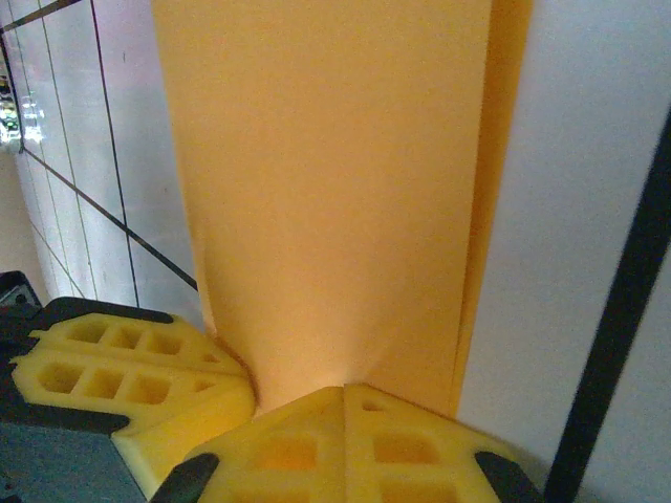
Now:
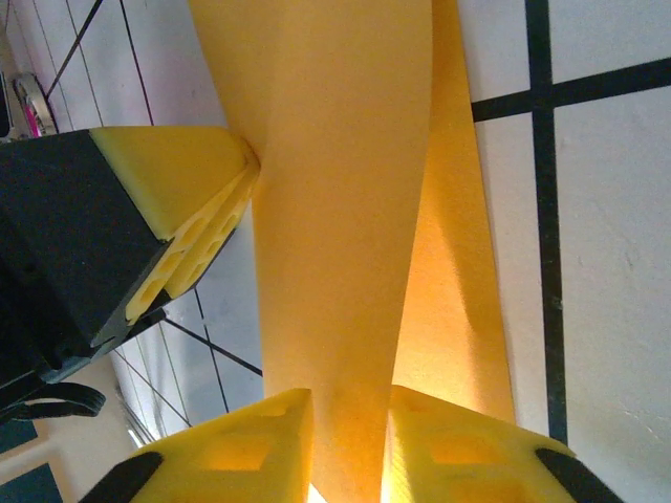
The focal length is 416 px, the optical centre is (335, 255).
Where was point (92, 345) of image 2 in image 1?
moved
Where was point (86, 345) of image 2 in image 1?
moved
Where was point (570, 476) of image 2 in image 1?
on the gripper
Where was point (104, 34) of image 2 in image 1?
[68, 36]
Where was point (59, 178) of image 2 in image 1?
out of view
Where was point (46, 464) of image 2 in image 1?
out of view
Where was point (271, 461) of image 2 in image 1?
on the gripper
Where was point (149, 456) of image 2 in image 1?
on the gripper
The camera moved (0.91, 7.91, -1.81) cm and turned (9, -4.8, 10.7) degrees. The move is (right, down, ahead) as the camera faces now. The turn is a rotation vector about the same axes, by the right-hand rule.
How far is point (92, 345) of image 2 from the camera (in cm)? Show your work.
Match in image 1: it moved, so can't triangulate
Depth by eye: about 11.3 cm
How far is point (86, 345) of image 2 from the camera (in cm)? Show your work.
Match in image 1: it moved, so can't triangulate
Depth by eye: about 11.8 cm
